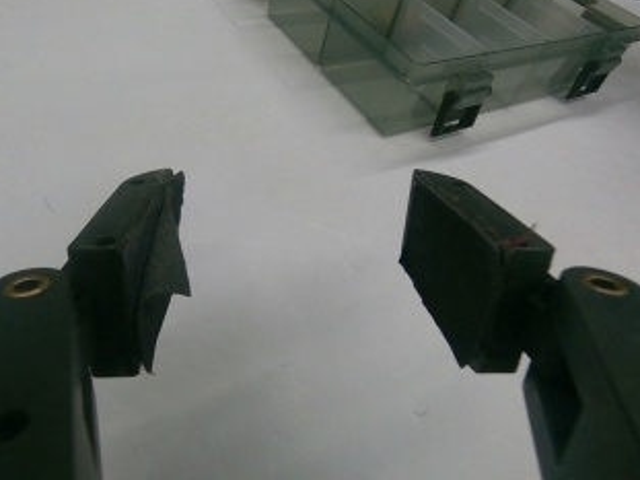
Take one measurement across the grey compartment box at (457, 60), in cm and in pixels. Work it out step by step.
Actual size ~ 18.0 cm
Edge pixels: (313, 60), (618, 60)
Apparent size = 618 - 313 = 305 px
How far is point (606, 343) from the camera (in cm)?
6.1
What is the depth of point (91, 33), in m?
0.239
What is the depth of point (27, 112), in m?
0.193
